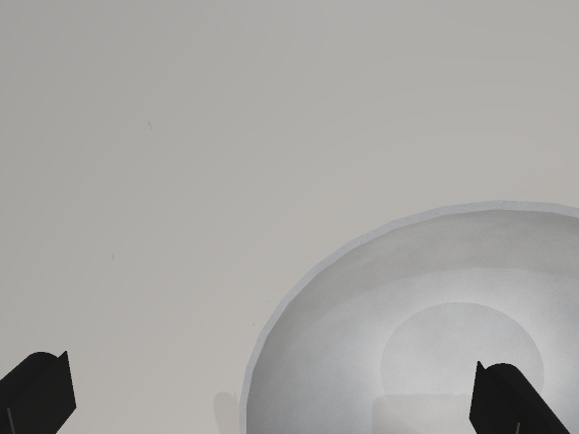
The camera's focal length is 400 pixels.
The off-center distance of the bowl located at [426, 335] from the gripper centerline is 0.069 m right.
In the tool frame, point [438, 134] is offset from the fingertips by 0.069 m right, 0.061 m up and 0.099 m forward.
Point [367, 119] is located 0.130 m from the end effector's fingertips.
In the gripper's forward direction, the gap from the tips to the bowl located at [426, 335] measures 0.087 m.
